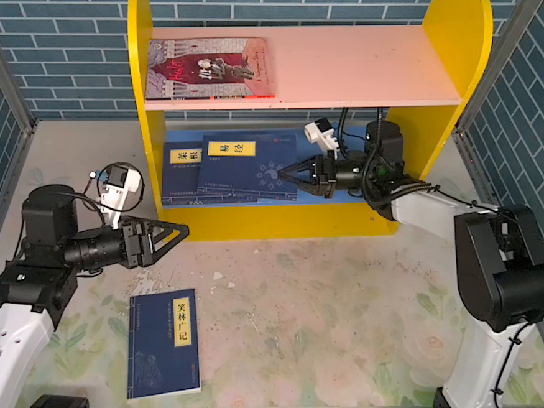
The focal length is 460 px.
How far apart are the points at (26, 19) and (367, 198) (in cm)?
84.6
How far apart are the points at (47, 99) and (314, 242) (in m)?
0.802
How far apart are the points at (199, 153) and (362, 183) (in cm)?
32.1
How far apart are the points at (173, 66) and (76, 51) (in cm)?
48.8
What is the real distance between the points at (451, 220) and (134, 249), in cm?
41.5
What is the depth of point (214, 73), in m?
0.733
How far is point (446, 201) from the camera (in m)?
0.642
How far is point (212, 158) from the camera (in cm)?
89.3
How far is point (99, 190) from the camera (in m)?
0.666
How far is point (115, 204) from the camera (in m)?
0.671
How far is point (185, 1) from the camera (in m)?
1.017
